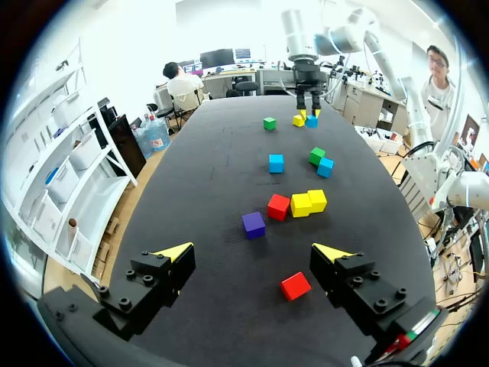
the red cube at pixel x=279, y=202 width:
1.3 inches
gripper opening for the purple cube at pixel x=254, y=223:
1.2 inches
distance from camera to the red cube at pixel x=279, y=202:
10.6 inches
